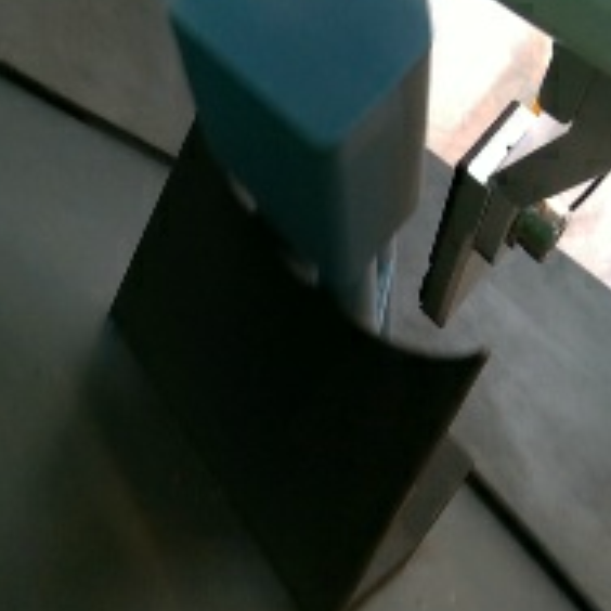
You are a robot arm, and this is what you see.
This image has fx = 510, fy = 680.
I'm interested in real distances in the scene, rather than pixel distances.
Quick check: how far is the point at [407, 391] from the point at [391, 450]?
1.3 cm.

Quick check: how far is the point at [541, 141] from the point at [112, 511]?
(a) 12.5 cm (b) 26.1 cm (c) 18.0 cm (d) 37.8 cm
a

Quick check: how far is the point at [112, 339] from the point at [547, 316]?
(a) 52.8 cm (b) 121.2 cm (c) 34.8 cm (d) 80.0 cm
c

